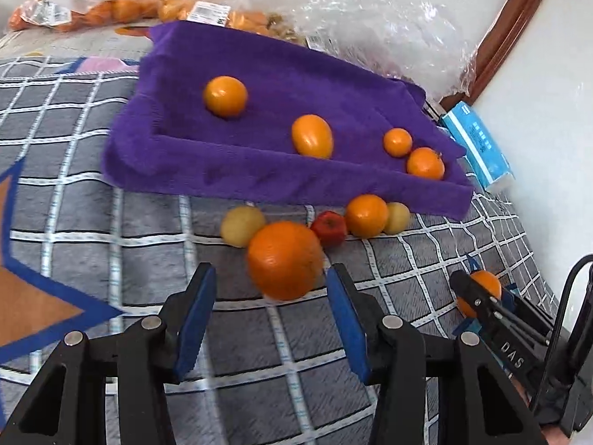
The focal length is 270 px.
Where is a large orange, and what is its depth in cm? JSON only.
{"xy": [284, 260], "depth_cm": 12.6}
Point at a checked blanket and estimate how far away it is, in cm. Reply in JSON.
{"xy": [54, 139], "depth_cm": 14.4}
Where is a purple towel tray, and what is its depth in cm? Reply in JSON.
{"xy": [277, 180], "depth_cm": 16.6}
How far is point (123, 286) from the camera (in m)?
0.12
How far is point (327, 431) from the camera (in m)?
0.10
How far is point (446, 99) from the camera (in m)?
0.60
